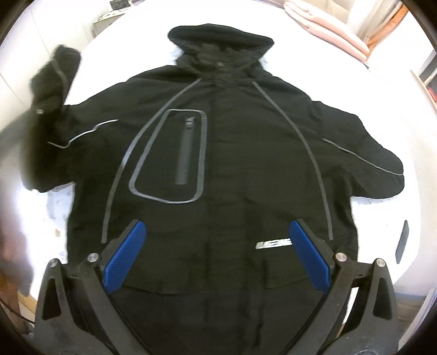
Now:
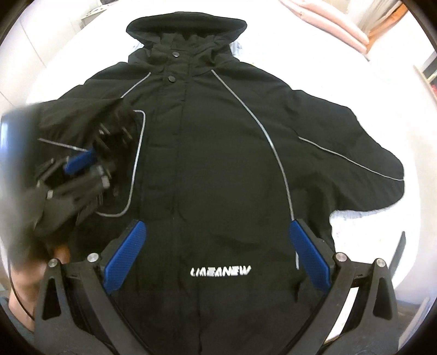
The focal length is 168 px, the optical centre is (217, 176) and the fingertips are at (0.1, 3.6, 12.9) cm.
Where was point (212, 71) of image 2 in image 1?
[254, 83]
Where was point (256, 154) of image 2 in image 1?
[296, 152]
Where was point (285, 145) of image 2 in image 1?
[315, 145]
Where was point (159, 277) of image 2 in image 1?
[231, 257]
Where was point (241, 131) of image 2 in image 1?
[283, 134]
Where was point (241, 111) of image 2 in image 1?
[281, 117]
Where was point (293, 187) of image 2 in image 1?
[324, 177]
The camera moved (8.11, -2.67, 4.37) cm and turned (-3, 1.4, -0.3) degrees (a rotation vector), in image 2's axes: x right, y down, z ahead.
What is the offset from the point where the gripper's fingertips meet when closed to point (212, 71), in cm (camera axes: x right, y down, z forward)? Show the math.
Same point in image 1: (254, 83)
Lens distortion: too large to triangulate
Estimated depth: about 26.5 cm
Right of the camera: about -0.8 cm
Down from the camera: about -19.4 cm
From the fingertips = (right, down, depth) - fingertips = (-0.8, -19.4, 26.5) - (0.1, 3.6, 12.9) = (-0.9, -23.0, 13.6) cm
If I closed now, would that point be between the fingertips? no
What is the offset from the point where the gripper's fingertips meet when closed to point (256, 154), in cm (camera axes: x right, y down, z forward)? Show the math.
Same point in image 1: (296, 152)
Lens distortion: too large to triangulate
Estimated depth: about 22.8 cm
Right of the camera = (x - centre x) * depth / focal length = (256 - 217) * 22.8 / 168 = 5.3 cm
Down from the camera = (y - centre y) * depth / focal length = (154 - 176) * 22.8 / 168 = -3.0 cm
From the fingertips = (right, down, depth) - fingertips = (5.3, -3.0, 22.8) - (0.1, 3.6, 12.9) = (5.2, -6.6, 9.9) cm
If I closed now, would that point be between the fingertips? no
